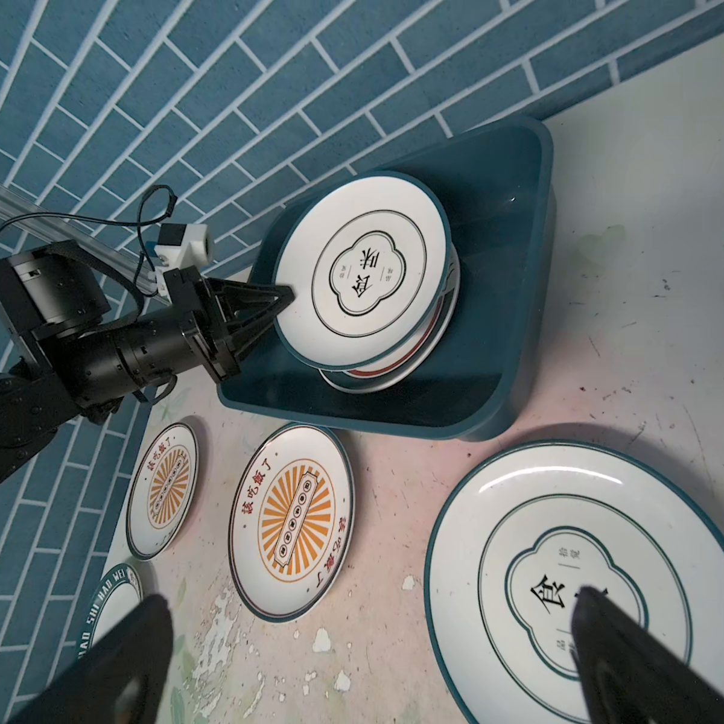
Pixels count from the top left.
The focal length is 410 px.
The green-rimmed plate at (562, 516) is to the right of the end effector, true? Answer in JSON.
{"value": true}
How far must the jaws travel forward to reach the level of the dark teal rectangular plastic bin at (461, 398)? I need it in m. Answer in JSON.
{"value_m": 0.240}
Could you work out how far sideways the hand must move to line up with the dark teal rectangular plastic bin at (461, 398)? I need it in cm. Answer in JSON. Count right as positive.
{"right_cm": 8.6}
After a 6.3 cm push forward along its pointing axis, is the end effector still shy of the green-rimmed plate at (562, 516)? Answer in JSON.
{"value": true}
